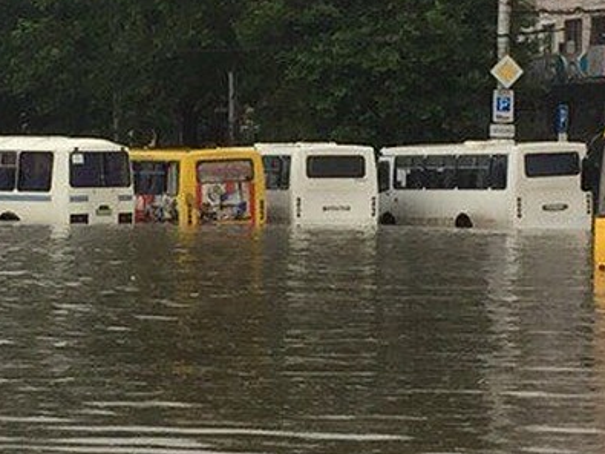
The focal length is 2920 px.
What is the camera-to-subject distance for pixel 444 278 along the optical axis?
121 feet

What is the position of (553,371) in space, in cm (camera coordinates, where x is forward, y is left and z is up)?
(1962, -168, -97)

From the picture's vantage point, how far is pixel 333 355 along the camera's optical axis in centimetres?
2120

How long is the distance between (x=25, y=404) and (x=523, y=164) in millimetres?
56552

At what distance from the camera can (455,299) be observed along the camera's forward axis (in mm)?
30745

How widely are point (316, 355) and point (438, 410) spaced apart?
4873mm

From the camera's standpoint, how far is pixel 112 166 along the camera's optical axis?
2897 inches

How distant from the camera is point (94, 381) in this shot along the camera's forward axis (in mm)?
18259

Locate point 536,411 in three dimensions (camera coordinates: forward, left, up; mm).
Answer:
(16289, -1305, -1028)

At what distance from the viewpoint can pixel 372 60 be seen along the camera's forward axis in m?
77.8

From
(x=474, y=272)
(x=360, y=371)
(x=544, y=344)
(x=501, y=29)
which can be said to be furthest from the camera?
(x=501, y=29)

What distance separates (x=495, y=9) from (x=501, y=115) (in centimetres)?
1208

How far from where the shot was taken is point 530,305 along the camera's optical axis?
29468 mm

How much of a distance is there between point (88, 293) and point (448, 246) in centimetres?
2258

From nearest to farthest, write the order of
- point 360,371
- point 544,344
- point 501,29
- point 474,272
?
point 360,371 → point 544,344 → point 474,272 → point 501,29

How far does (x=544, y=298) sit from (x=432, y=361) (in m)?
10.8

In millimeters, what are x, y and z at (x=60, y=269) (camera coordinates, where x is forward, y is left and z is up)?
(38013, 3159, -550)

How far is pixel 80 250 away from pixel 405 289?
1398cm

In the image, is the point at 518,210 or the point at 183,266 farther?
the point at 518,210

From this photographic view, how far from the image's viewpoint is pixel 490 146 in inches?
2877

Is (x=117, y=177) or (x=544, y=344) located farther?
(x=117, y=177)

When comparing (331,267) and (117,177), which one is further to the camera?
(117,177)

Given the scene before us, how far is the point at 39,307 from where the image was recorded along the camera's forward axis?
90.7 ft
